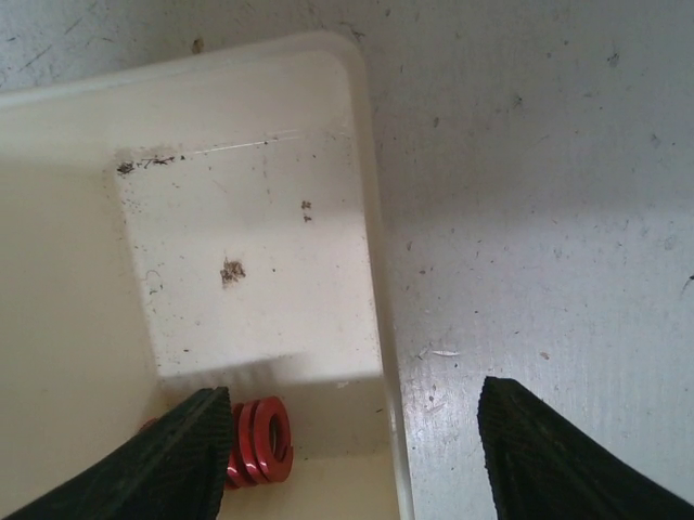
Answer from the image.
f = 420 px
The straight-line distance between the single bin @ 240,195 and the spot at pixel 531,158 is 102 mm.
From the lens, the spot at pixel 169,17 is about 143 mm away.
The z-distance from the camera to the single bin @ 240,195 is 152 mm.
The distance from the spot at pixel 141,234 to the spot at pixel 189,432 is 108 mm.
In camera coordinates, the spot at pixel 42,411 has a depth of 121 mm.
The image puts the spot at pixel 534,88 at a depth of 136 mm.
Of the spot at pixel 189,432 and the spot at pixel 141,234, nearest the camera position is the spot at pixel 189,432.
